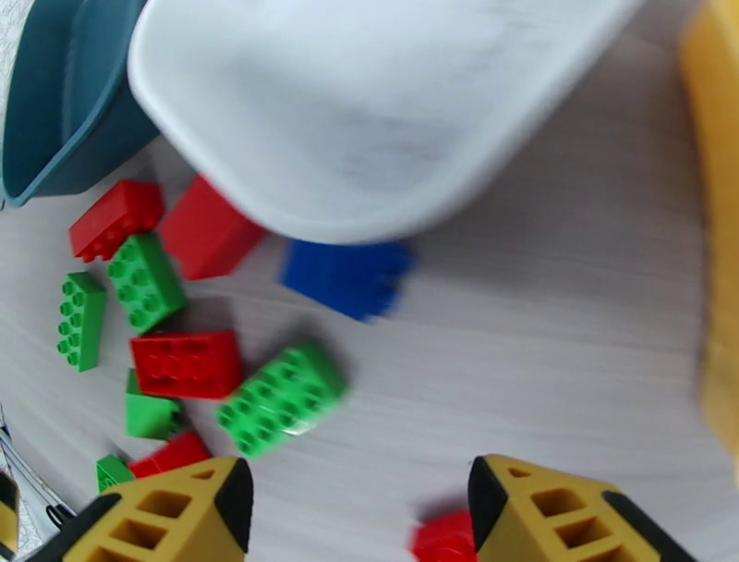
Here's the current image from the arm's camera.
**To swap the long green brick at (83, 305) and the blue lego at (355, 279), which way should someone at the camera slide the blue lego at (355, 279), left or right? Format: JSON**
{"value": "left"}

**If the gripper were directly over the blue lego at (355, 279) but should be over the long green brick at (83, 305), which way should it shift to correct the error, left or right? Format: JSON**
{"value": "left"}

